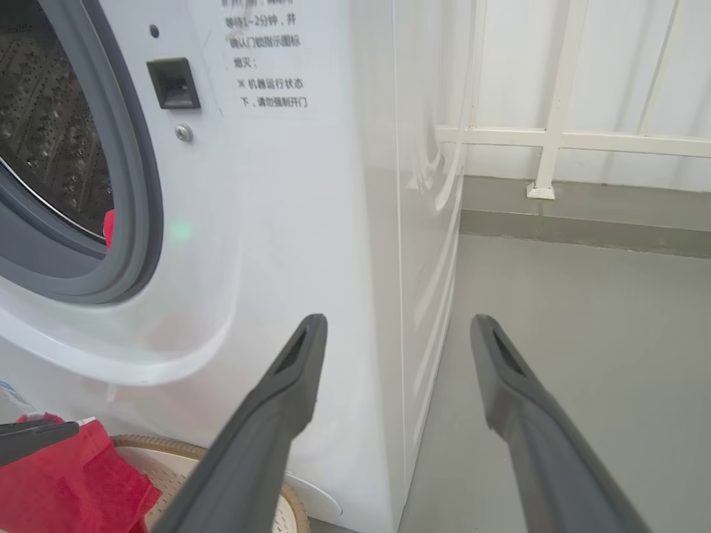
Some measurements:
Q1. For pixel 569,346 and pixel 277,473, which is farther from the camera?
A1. pixel 569,346

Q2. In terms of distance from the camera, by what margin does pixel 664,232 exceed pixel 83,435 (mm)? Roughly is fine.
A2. 414

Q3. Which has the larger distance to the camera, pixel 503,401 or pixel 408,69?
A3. pixel 408,69

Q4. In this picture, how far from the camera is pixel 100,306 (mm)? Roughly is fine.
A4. 310

